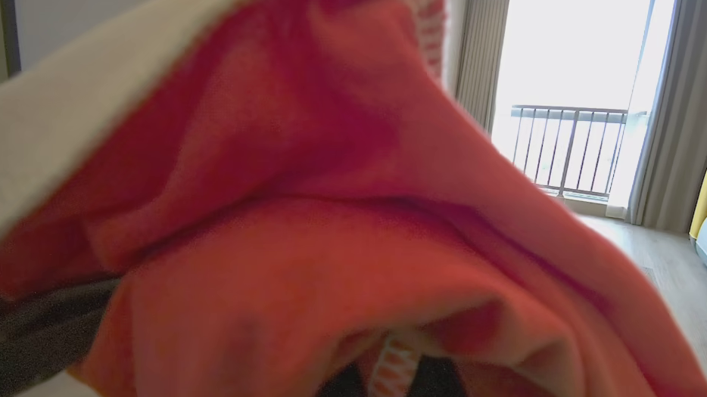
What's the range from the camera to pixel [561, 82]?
314.3 cm
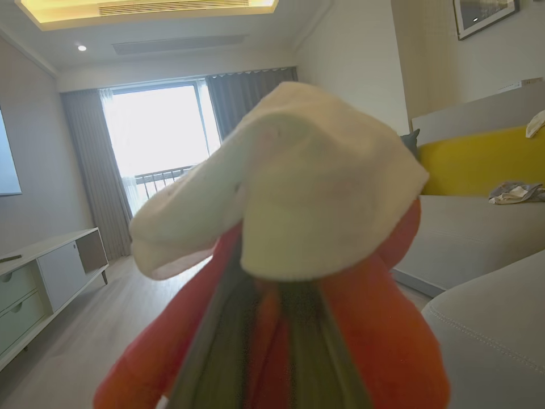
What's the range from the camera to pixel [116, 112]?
323.2 cm
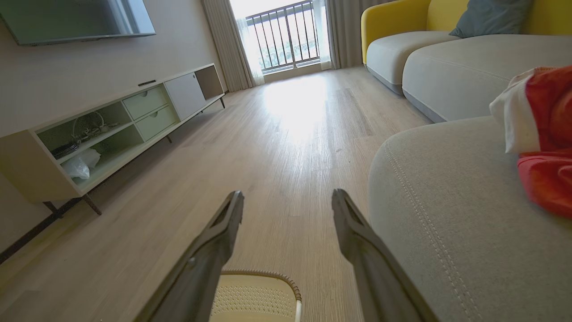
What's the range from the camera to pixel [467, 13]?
127.9 cm
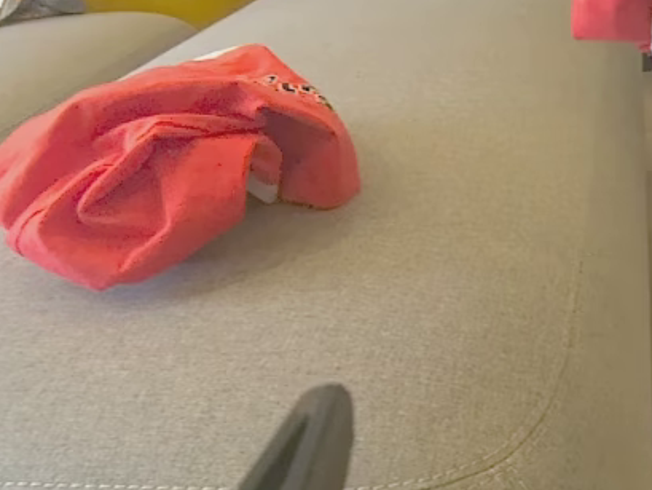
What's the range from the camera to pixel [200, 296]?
41.9 cm
